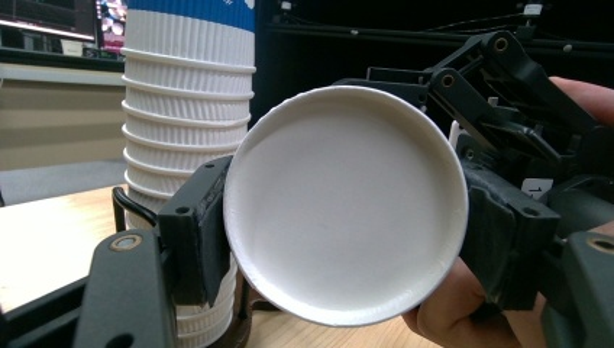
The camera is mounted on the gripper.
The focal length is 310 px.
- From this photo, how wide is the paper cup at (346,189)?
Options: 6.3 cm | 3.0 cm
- 6.3 cm
